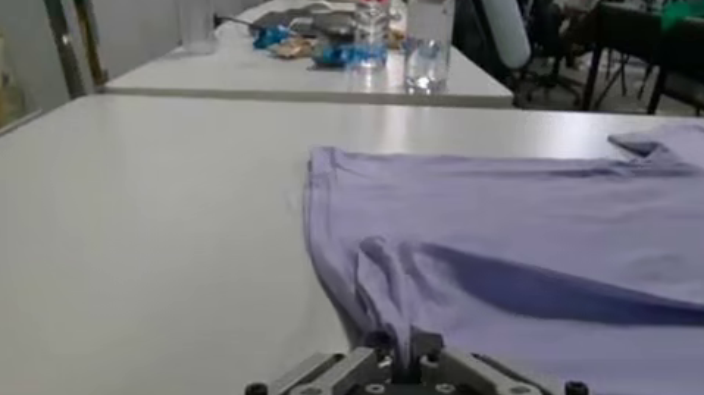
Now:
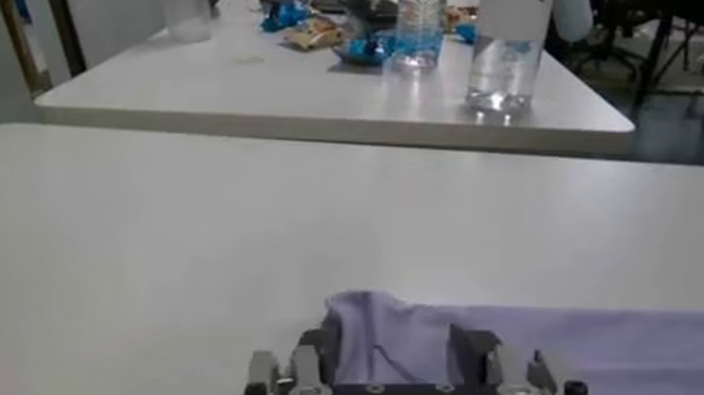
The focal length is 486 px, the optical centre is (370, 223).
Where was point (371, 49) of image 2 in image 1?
[336, 54]
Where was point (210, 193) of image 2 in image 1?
[238, 124]
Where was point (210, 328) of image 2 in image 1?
[252, 168]
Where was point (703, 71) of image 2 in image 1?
[639, 96]
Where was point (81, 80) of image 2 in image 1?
[130, 75]
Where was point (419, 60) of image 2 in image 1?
[371, 63]
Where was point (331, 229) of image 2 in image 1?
[313, 137]
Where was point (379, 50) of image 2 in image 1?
[343, 56]
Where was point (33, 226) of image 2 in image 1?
[137, 137]
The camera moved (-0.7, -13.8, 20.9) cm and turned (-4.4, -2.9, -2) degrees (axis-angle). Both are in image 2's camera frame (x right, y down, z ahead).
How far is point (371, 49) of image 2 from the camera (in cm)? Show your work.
Same point in image 1: (336, 54)
Lens distortion: small
With the camera's turn undone = (336, 54) rotated by (4.4, 2.9, 2) degrees = (367, 11)
Shift in y = 11 - 49 = -38 px
Pixels from centre = 11 - 223 = -212 px
Depth = (focal length * move down - pixels from centre * move ahead) / shift = (486 * (-13.8) - (-212) * 20.9) / (-38) = (-6706.8 - (-4430.8)) / (-38) = -2276 / (-38) = 59.9 cm
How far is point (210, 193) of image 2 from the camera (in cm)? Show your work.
Same point in image 1: (238, 124)
Lens distortion: small
With the camera's turn undone = (238, 124) rotated by (4.4, 2.9, 2) degrees = (266, 82)
Shift in y = 82 - 193 = -111 px
Pixels from centre = 82 - 223 = -141 px
Depth = (focal length * move down - pixels from centre * move ahead) / shift = (486 * (-13.8) - (-141) * 20.9) / (-111) = (-6706.8 - (-2946.9)) / (-111) = -3759.9 / (-111) = 33.9 cm
